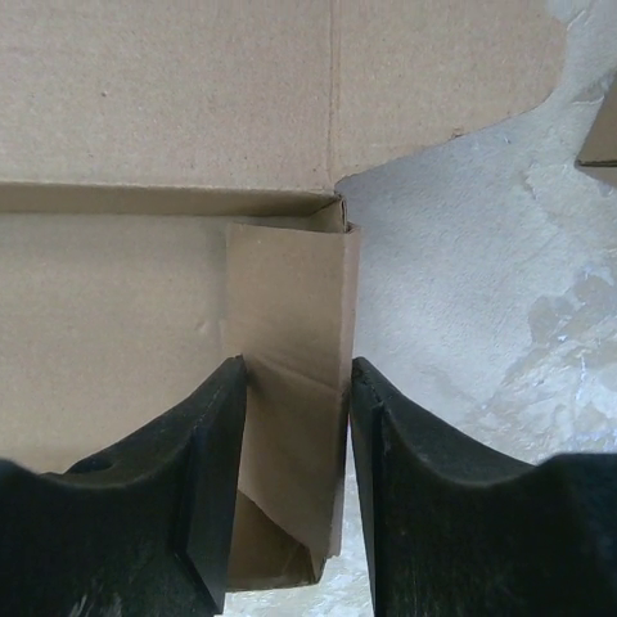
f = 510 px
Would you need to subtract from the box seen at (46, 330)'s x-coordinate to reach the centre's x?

No.

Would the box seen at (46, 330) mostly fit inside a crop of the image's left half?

Yes.

